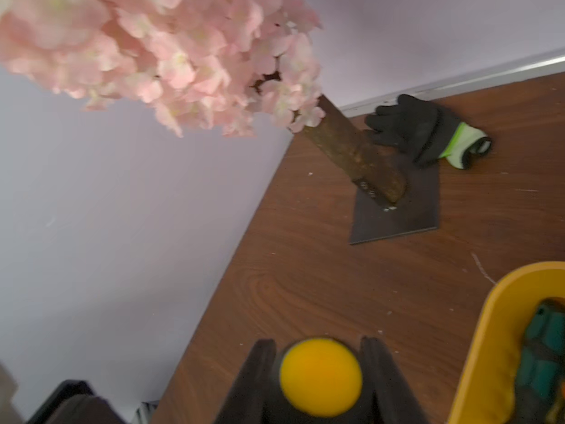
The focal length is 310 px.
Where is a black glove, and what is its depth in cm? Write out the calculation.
Location: (416, 127)
Edge pixels: (413, 160), (442, 106)
Span in the image = √((442 - 413)² + (160 - 106)²) = 61 px
True span ≈ 8.7 cm
Depth = focal length · true span / span in the image = 310 · 8.7 / 61 = 44.2 cm
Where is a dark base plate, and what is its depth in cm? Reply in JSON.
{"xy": [377, 223], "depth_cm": 46.6}
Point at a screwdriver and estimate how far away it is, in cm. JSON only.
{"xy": [538, 372], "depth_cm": 22.8}
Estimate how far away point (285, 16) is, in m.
0.261
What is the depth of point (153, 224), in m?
0.650
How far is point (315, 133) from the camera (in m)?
0.372
